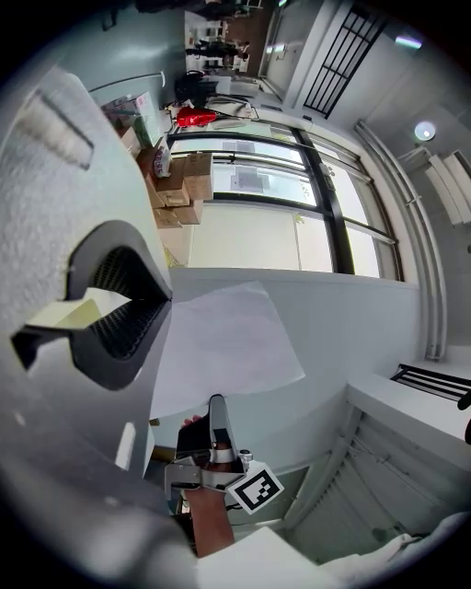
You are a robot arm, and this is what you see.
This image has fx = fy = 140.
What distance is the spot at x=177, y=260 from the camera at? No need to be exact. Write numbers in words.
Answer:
One hundred thirty-two centimetres.
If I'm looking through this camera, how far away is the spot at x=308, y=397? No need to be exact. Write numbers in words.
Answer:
One hundred five centimetres.
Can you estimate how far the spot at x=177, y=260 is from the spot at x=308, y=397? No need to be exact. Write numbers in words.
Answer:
One hundred eighty-five centimetres.
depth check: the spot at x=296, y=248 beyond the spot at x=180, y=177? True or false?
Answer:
True.
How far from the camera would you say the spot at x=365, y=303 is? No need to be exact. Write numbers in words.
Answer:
One hundred twenty-two centimetres.
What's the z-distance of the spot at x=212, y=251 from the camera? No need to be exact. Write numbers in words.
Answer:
One hundred thirty-seven centimetres.
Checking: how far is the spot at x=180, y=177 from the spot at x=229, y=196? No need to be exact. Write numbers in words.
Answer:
Eighty-eight centimetres.
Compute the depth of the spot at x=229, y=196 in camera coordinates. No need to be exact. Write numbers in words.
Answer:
One hundred forty-two centimetres.
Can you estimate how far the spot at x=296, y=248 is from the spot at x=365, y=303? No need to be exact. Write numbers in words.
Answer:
One hundred one centimetres.
